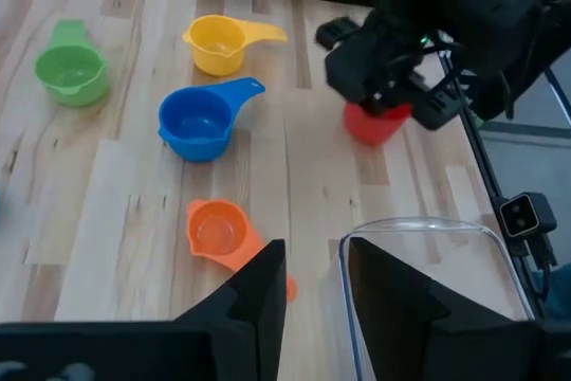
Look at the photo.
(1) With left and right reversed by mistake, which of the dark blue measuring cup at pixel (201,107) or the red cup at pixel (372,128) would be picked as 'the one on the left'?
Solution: the red cup
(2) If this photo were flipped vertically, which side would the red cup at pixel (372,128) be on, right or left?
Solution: right
